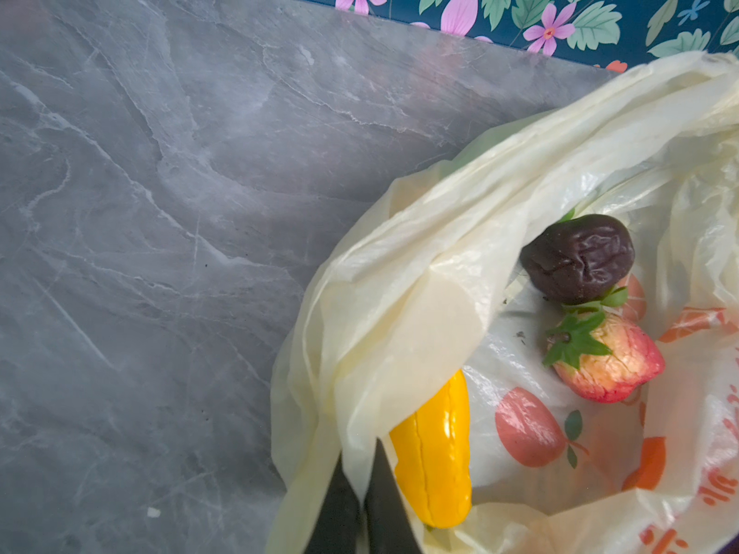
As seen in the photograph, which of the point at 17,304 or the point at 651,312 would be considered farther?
the point at 651,312

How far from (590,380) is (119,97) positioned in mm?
364

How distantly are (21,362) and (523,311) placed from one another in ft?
0.95

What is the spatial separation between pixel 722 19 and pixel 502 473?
60.0 cm

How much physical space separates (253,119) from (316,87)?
0.218 ft

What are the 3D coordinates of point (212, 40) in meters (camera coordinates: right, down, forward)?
(-0.134, -0.187, 0.263)

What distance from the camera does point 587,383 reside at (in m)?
0.20

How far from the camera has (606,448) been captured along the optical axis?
0.655 ft

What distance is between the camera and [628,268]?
0.675 feet

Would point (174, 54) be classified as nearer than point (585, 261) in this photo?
No

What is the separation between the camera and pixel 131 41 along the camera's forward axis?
0.798ft

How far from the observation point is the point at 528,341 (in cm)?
21.3

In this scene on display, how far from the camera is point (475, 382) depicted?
0.19 m

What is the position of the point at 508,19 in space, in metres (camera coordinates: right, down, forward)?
(0.167, -0.290, 0.377)

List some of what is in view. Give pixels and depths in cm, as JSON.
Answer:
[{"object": "strawberry", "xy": [611, 359], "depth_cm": 18.8}, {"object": "dark brown fruit", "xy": [580, 256], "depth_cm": 20.1}, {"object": "banana", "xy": [433, 450], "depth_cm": 13.0}]

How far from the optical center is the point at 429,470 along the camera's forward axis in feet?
0.43

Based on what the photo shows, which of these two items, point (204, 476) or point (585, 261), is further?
point (585, 261)

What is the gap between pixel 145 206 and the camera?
0.19 metres
